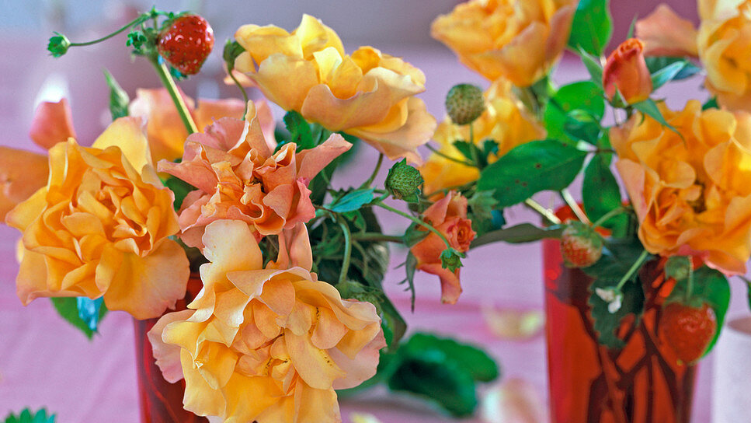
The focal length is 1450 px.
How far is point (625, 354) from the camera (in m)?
0.684
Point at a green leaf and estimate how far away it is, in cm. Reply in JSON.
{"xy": [531, 170], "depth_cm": 62.8}
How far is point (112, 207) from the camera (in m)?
0.560
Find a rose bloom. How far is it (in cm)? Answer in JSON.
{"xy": [265, 337], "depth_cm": 52.6}
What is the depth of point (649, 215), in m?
0.609
